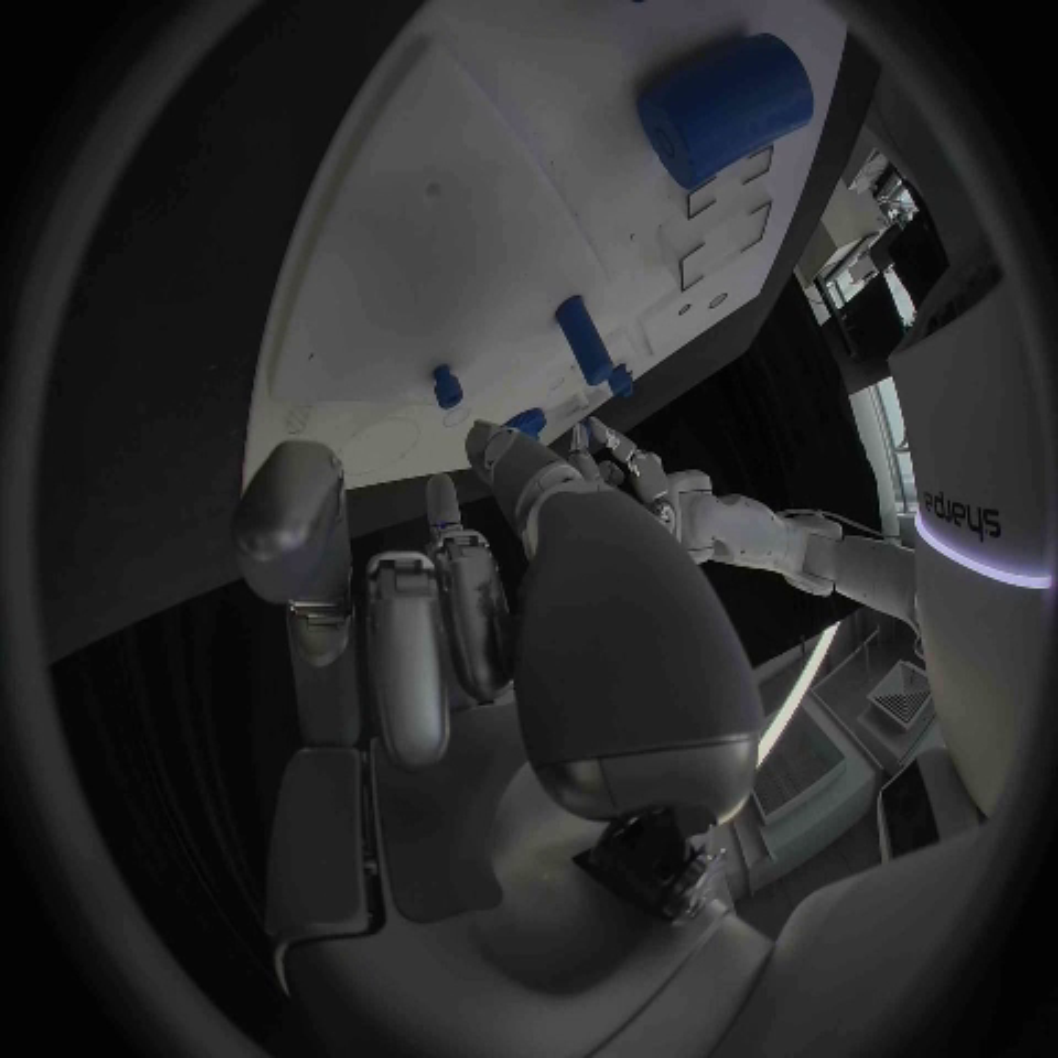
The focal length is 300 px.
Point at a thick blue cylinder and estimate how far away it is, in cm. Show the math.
Position in the image: (574, 320)
Opposite edges: (566, 302), (603, 380)
Size in pixels = sqrt((603 - 566)**2 + (380 - 302)**2) = 86 px
Actual size ~ 3.8 cm
Depth = focal length * actual size / size in pixels = 300 * 3.8 / 86 = 13.3 cm
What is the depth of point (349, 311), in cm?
7.8
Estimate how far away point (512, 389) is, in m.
0.22
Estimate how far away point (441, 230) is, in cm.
7.2
